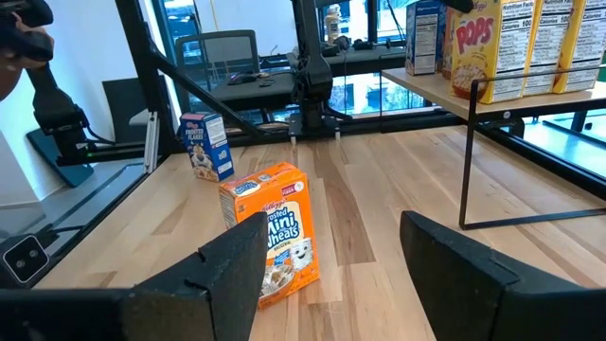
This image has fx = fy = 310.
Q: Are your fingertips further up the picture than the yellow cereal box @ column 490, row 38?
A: No.
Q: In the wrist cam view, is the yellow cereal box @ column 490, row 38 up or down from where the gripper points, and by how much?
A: 7.4 cm up.
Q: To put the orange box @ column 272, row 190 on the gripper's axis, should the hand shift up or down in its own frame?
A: Down.
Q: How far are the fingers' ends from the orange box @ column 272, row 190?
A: ~16.7 cm.
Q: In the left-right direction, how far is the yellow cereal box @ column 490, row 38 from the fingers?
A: 17.8 cm right.
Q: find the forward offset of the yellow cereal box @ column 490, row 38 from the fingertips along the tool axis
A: ~25.1 cm.
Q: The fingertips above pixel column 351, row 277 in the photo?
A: Yes.
